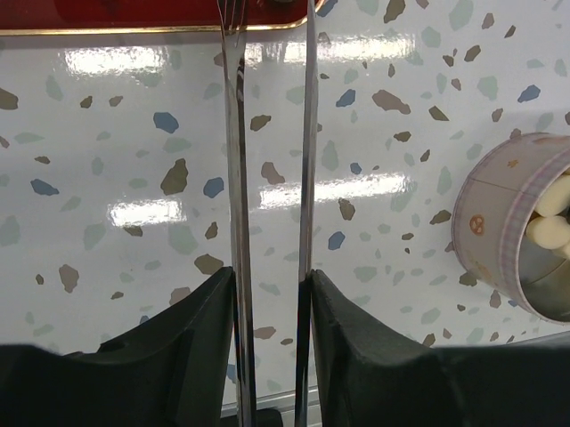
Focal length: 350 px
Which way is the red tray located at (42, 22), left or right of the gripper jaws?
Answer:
left
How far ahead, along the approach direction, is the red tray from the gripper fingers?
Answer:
~0.126 m
